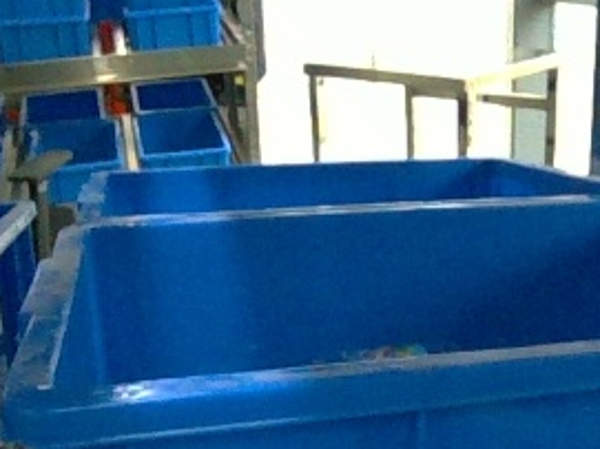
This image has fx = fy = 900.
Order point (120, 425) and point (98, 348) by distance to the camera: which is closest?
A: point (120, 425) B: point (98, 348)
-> A
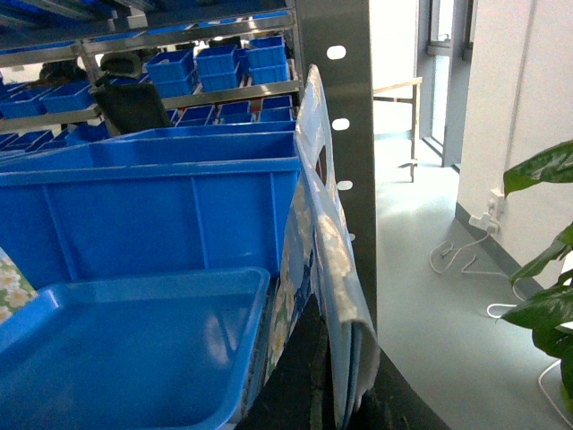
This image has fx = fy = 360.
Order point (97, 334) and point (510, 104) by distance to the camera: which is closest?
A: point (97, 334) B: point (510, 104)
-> A
